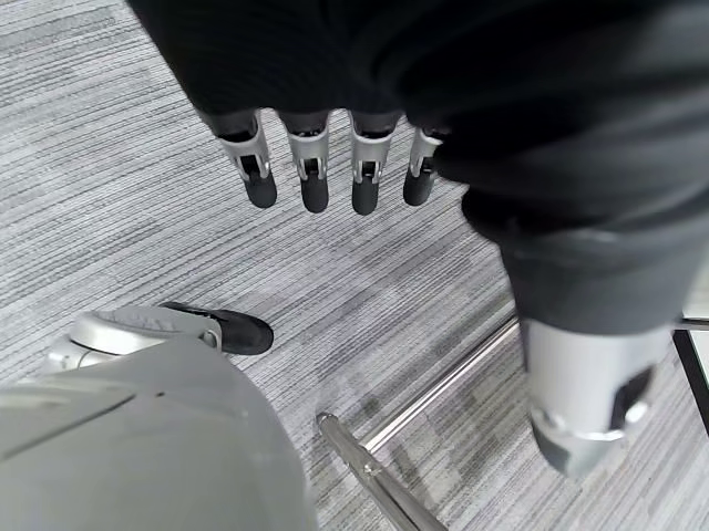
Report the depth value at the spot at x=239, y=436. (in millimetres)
Its depth is about 148 mm.
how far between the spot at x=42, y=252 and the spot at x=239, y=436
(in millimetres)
That's roughly 538 mm.
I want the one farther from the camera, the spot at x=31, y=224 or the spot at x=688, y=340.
I think the spot at x=688, y=340.
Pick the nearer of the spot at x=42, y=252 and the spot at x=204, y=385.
The spot at x=204, y=385 is nearer.
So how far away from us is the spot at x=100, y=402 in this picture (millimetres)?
Looks like 143 mm.
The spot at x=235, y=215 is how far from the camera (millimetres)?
Somewhere near 582 mm.
